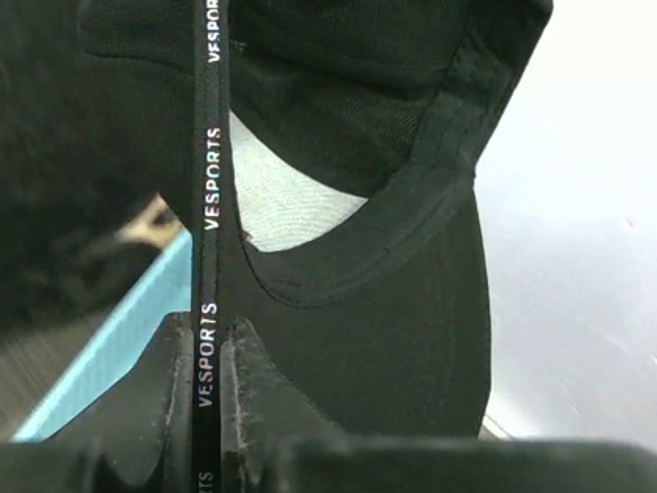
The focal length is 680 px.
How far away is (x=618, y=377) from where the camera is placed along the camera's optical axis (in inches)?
22.70

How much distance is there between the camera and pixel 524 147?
0.546 meters

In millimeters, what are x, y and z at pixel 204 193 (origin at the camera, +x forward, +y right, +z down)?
(119, -22, -9)

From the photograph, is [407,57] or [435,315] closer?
[435,315]

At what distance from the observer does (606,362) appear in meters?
0.577

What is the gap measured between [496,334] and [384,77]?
427 mm

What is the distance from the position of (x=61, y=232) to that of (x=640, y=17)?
41.5 cm

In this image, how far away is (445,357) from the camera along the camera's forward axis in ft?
0.765

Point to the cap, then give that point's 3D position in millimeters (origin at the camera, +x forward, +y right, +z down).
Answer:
[346, 69], at (245, 6, -63)

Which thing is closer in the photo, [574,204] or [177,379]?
[177,379]

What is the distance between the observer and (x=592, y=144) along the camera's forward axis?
51.4 centimetres

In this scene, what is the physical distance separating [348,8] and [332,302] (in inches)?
4.04

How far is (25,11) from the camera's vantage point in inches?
17.65

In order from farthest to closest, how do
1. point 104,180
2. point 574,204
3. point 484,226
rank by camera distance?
point 484,226 → point 574,204 → point 104,180

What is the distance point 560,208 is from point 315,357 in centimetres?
39.8

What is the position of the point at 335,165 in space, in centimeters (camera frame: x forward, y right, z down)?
(24.6, 0.2, -2.9)

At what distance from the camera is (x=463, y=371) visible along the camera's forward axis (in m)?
0.237

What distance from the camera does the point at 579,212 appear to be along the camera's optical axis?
540 mm
